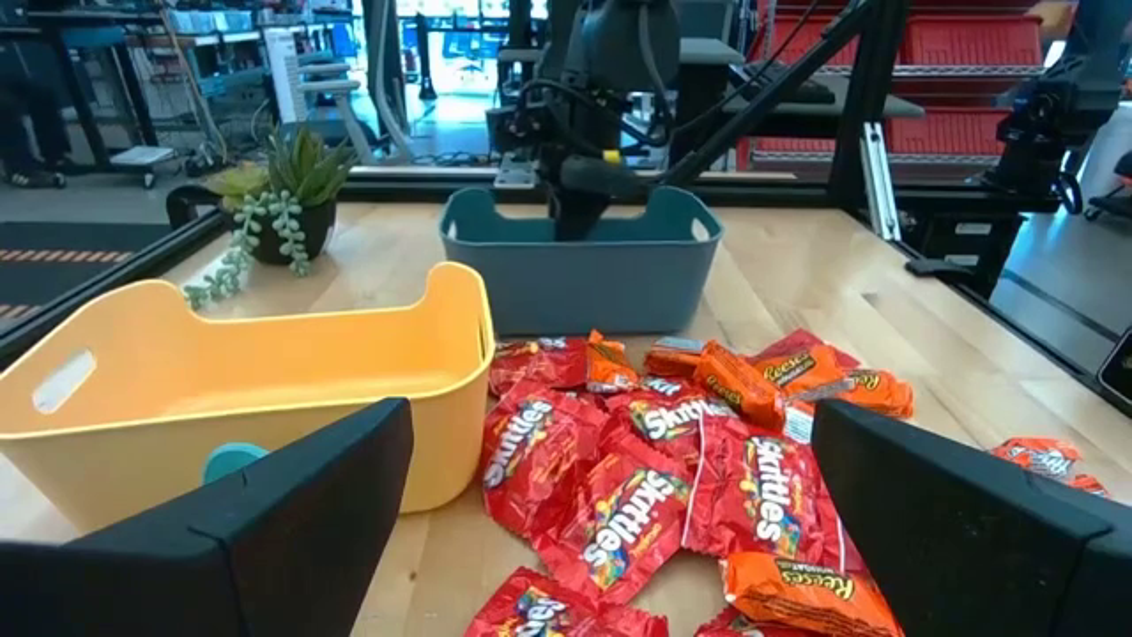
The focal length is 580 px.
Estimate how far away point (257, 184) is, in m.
0.50
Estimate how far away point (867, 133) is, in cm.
68.5
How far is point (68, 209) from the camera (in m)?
2.83
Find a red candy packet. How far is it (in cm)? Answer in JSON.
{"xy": [607, 549], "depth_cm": 25.1}
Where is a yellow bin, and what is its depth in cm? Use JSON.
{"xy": [151, 383], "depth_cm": 32.2}
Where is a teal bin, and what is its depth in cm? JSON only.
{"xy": [614, 282], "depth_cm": 40.3}
